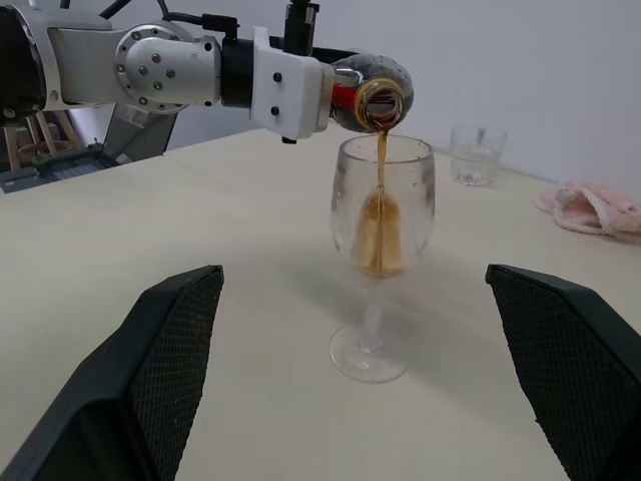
- breadth of the bottle: 51 millimetres.
- depth at the bottle: 241 millimetres.
